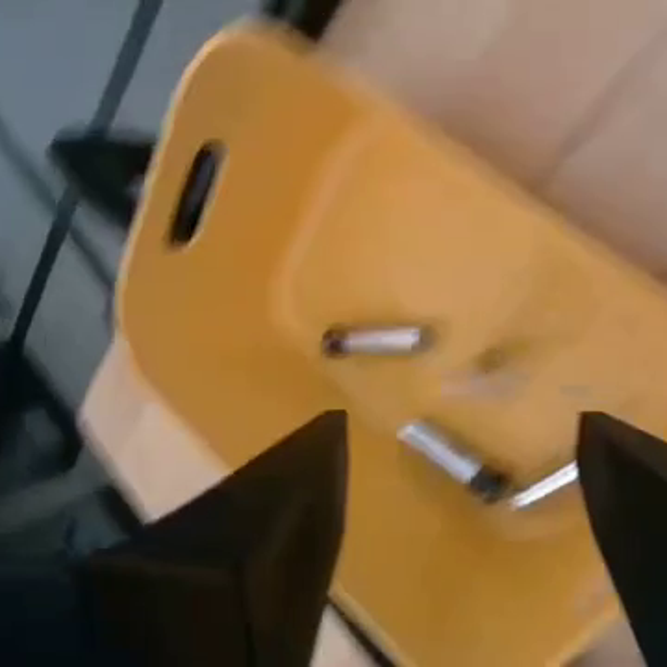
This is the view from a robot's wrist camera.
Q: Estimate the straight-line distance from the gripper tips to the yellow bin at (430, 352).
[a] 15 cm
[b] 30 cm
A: a
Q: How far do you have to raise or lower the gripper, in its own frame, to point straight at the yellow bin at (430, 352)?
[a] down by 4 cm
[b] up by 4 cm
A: a
